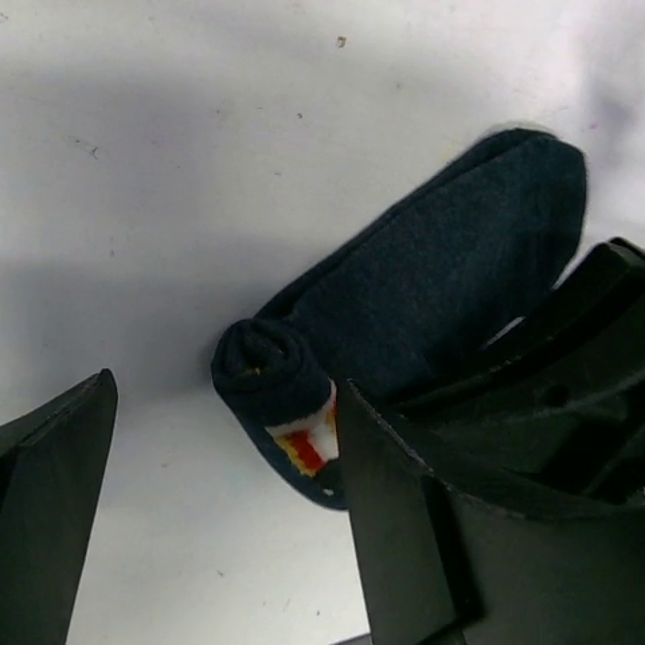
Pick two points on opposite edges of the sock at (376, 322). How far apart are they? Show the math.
True size ≈ 15.4 cm
Endpoints: (258, 447), (554, 137)
Size in the image = sqrt((554 - 258)^2 + (447 - 137)^2) = 429 px
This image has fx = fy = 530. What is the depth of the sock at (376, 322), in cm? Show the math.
Distance from the camera = focal length * true size / size in the image = 530 * 15.4 / 429 = 19.0 cm
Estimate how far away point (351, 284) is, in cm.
18.2
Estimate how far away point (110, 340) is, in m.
0.157
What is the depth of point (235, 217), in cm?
15.7
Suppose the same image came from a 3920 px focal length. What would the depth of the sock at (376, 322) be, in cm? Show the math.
Distance from the camera = focal length * true size / size in the image = 3920 * 15.4 / 429 = 140.7 cm
